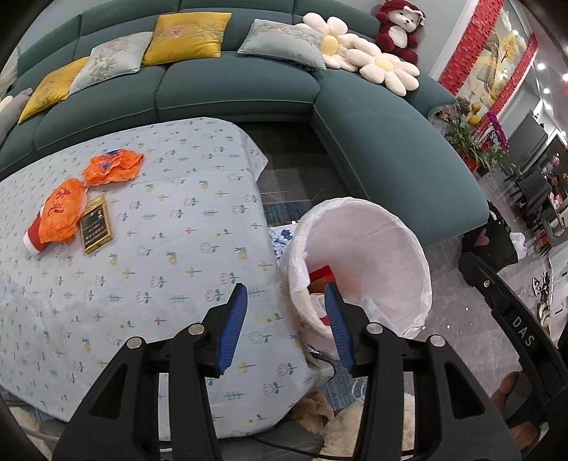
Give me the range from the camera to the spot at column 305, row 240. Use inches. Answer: 11.5 inches.
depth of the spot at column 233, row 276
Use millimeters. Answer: 270 millimeters.
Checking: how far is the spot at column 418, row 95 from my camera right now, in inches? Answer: 38.7 inches.
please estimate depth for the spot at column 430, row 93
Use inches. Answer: 37.3 inches.
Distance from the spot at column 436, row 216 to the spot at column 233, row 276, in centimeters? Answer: 58.8 centimeters.
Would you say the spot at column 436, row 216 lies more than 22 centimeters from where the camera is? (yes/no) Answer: Yes.
